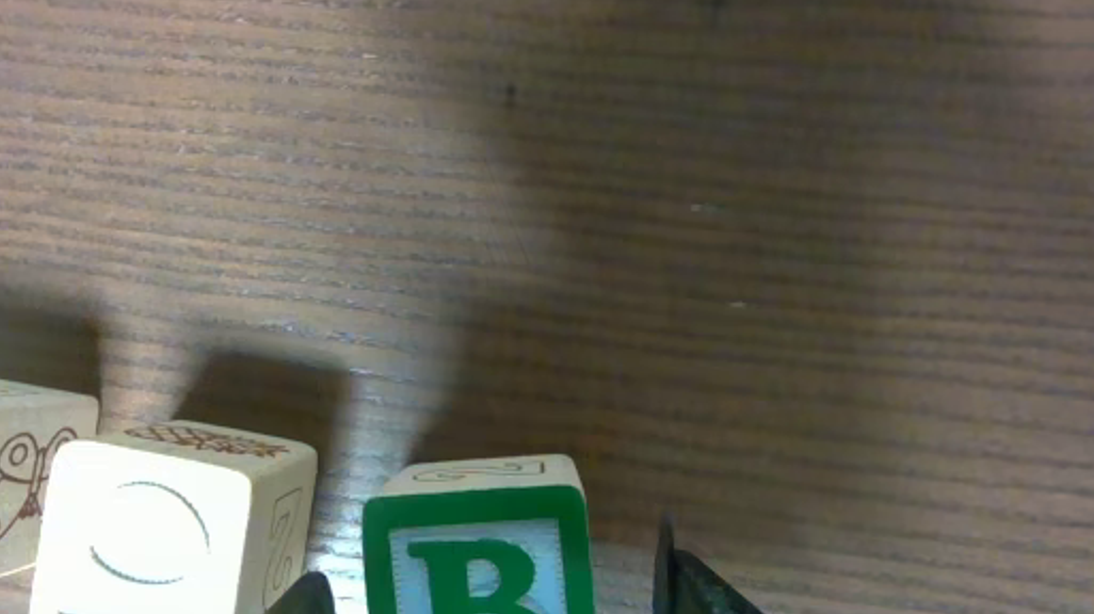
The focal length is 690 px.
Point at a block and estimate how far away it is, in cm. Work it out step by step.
Pixel: (474, 523)
Endpoints: (368, 594), (592, 579)
Apparent span = √((592 − 368)² + (594 − 579)²) = 225 px
Physical span ≈ 2.9 cm
Distance from the camera = focal length × physical span ÷ apparent span = 690 × 2.9 ÷ 225 = 8.9 cm
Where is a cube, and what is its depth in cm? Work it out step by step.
Pixel: (171, 559)
Endpoints: (44, 527), (301, 568)
Apparent span = √((301 − 44)² + (568 − 527)²) = 260 px
Physical span ≈ 3.9 cm
Distance from the camera = focal length × physical span ÷ apparent span = 690 × 3.9 ÷ 260 = 10.3 cm
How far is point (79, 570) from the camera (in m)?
0.096
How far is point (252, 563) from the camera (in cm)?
9.9
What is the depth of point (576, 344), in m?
0.119
